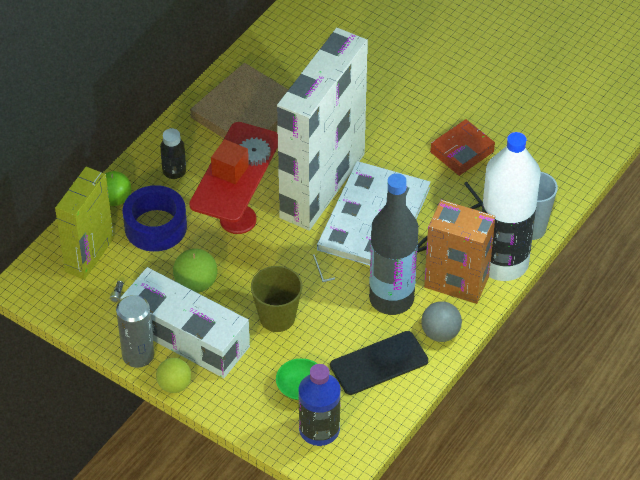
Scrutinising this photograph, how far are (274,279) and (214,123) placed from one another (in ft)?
1.297

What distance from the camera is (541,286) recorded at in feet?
15.180

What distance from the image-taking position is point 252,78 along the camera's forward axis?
12.335 feet

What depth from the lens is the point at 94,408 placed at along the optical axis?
423.8cm

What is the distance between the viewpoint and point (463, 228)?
3.361 m

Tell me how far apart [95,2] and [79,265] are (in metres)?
0.445

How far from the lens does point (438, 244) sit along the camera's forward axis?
133.44 inches

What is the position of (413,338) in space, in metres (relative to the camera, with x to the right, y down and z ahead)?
(0.154, 0.162, 3.416)

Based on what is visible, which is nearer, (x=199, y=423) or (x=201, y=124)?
(x=199, y=423)

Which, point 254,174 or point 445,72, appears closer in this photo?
point 254,174

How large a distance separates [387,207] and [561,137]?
0.546 meters

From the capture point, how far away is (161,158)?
3621 mm

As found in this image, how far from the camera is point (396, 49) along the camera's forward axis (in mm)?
3840

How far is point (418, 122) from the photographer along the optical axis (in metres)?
3.726

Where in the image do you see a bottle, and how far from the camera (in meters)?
(173, 154), 3.592 meters

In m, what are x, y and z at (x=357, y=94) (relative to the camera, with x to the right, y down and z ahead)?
(0.064, -0.247, 3.516)

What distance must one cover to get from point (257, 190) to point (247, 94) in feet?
0.681

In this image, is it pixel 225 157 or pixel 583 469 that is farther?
pixel 583 469
